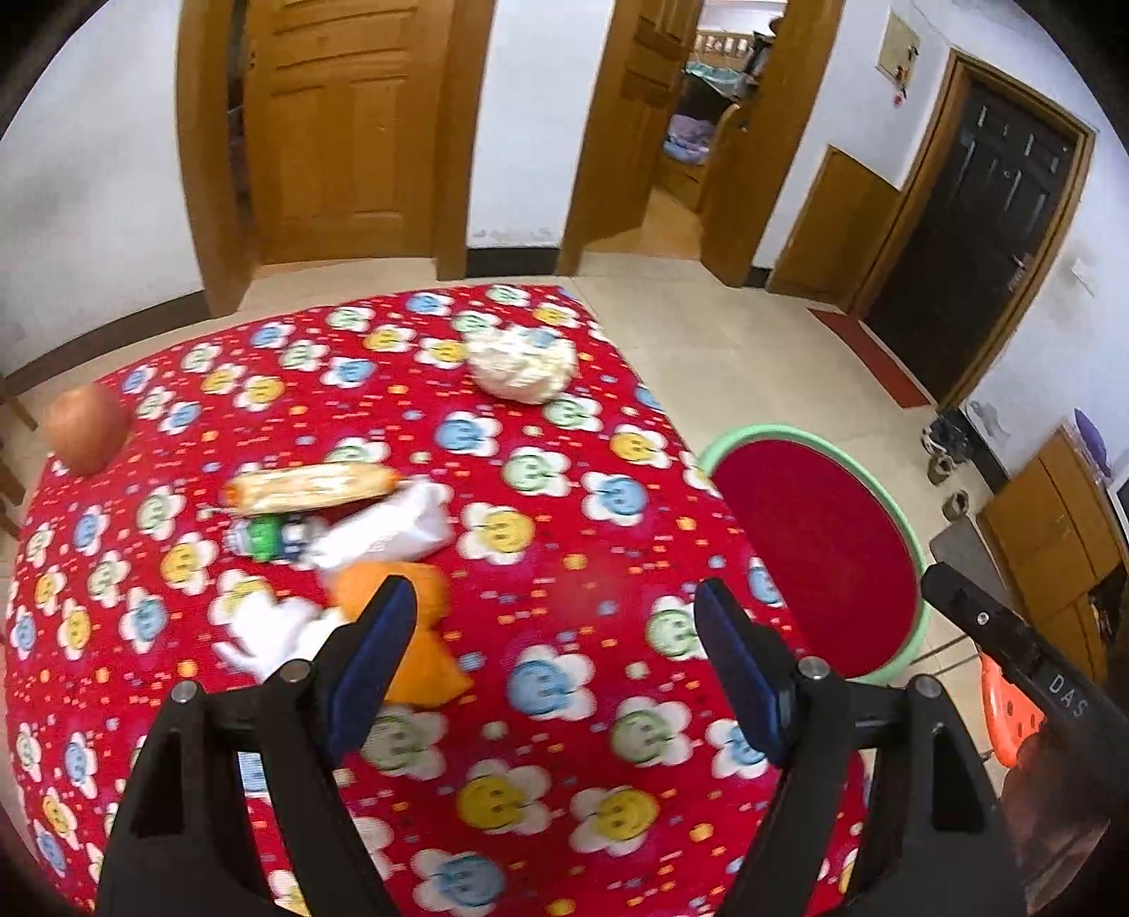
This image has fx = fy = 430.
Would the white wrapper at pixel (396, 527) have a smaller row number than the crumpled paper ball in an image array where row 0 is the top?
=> no
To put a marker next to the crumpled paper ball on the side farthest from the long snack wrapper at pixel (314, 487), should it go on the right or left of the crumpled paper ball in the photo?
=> right
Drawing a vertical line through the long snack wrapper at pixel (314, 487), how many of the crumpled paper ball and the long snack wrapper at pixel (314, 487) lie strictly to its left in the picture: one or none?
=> none
